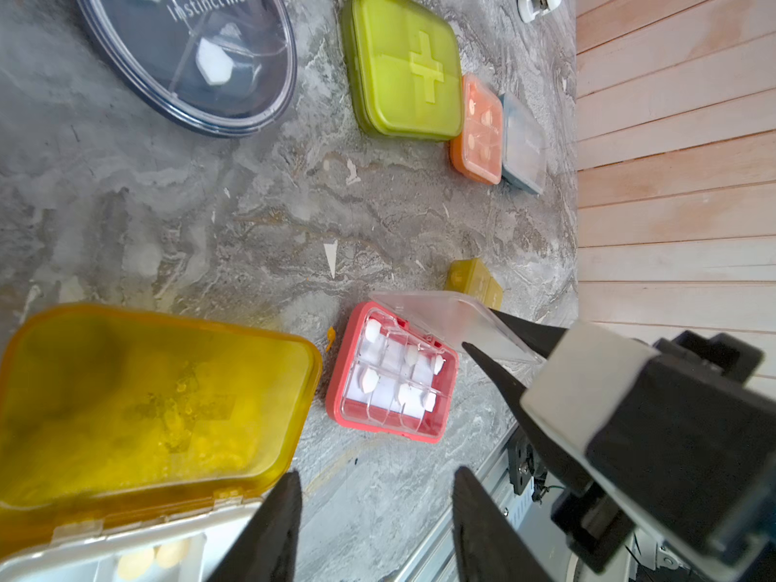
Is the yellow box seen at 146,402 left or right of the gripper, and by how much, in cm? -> 8.7 cm left
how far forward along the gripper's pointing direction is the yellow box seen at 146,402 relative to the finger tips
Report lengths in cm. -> 3.1 cm
